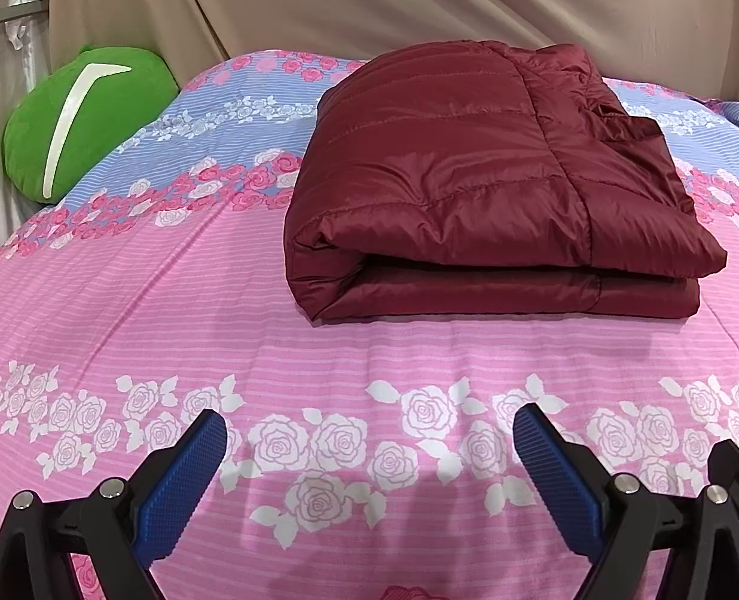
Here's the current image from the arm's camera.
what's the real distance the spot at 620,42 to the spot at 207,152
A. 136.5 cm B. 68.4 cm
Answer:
B
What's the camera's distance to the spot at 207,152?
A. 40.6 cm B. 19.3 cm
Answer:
A
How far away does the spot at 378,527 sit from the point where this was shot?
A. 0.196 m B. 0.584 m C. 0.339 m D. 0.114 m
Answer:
D
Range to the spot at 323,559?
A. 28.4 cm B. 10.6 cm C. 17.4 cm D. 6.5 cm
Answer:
B
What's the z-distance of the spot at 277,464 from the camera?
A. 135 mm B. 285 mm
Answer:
A
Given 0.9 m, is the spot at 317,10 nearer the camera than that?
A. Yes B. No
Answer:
A
